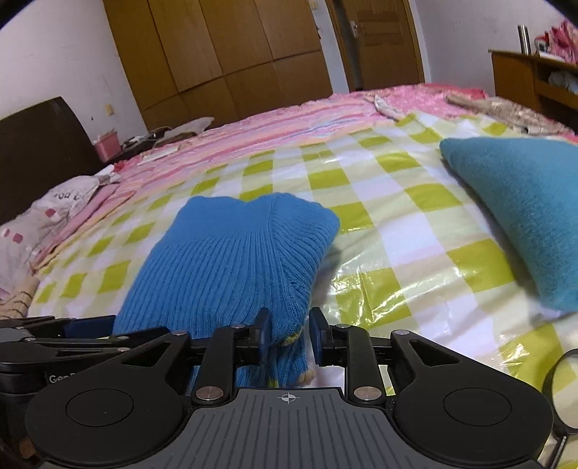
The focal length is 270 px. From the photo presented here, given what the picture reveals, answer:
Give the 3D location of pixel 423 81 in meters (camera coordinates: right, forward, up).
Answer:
(1.480, 2.270, 1.847)

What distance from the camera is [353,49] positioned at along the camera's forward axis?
2.109 meters

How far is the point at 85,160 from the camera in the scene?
1.127m

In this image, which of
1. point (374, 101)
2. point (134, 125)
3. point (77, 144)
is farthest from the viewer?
point (134, 125)

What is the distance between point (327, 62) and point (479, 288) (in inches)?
97.65

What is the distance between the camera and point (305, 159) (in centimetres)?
46.3

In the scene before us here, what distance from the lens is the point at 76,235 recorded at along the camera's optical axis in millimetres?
589

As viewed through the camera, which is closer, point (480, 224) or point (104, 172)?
point (480, 224)

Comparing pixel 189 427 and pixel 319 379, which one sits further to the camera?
pixel 319 379

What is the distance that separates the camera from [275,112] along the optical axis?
1.089 m

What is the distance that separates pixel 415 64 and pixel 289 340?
3.153m

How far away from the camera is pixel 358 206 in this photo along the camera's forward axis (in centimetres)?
30.4

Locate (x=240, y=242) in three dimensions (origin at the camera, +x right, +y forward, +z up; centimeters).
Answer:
(-4.2, 22.9, 0.6)

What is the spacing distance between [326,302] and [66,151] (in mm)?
1540

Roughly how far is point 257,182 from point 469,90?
1.001 m

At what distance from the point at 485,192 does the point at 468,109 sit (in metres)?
0.593

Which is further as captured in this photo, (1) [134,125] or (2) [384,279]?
(1) [134,125]

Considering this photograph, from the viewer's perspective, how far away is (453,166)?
305mm

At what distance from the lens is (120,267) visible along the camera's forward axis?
35.3cm

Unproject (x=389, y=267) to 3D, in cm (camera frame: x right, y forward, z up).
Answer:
(8.8, 22.6, -1.6)

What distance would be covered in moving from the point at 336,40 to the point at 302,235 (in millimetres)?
2769

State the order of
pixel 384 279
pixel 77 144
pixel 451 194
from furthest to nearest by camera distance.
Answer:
1. pixel 77 144
2. pixel 451 194
3. pixel 384 279

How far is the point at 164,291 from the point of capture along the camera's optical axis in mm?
195
